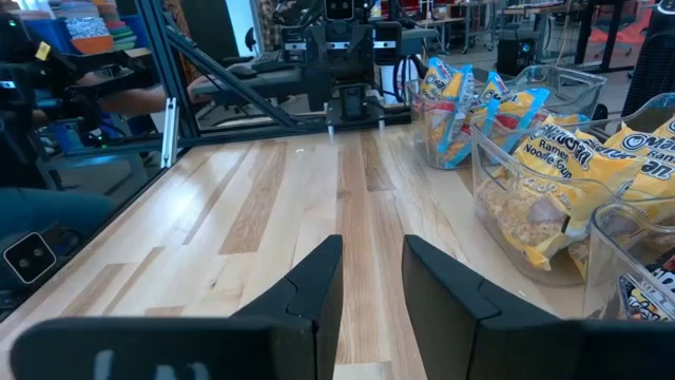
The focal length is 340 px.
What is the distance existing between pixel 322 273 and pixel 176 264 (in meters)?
0.398

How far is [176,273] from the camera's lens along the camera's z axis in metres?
0.400

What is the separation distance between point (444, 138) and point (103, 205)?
1.848 ft

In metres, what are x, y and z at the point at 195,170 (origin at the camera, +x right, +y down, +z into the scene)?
(-0.295, -0.043, 0.682)

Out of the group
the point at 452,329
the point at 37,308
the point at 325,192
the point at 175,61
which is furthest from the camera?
the point at 175,61

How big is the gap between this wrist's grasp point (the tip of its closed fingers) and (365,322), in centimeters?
22.6

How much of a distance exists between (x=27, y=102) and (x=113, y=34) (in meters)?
3.002

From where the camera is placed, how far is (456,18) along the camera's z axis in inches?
168.32

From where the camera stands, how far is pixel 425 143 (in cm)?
58.6

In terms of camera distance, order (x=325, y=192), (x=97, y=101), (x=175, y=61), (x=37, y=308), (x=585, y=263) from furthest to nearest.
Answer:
(x=97, y=101), (x=175, y=61), (x=325, y=192), (x=37, y=308), (x=585, y=263)

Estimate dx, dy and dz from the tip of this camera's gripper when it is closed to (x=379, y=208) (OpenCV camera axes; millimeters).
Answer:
(42, 5, 375)

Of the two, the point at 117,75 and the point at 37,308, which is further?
the point at 117,75

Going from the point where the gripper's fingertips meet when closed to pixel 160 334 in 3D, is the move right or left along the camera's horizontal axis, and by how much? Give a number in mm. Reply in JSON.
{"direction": "left", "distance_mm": 29}

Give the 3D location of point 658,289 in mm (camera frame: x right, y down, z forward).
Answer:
(153, 47, 163)

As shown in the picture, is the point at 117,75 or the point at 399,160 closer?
the point at 399,160

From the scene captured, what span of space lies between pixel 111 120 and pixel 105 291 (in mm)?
878

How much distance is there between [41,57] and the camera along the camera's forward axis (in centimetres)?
79.7

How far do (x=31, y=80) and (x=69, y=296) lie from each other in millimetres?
662

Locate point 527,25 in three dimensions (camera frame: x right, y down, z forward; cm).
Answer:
(219.1, -196.1, 398.7)

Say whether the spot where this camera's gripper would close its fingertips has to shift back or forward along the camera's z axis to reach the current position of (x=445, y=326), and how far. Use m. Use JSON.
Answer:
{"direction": "back", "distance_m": 0.038}

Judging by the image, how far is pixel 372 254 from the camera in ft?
1.302

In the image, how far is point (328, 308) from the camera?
0.230 feet

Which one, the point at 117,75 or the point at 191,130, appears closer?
the point at 191,130

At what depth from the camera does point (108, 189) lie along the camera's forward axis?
0.696 meters

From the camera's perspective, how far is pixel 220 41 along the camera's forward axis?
3.839 m

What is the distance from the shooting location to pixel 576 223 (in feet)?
0.980

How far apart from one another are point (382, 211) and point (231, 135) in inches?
19.81
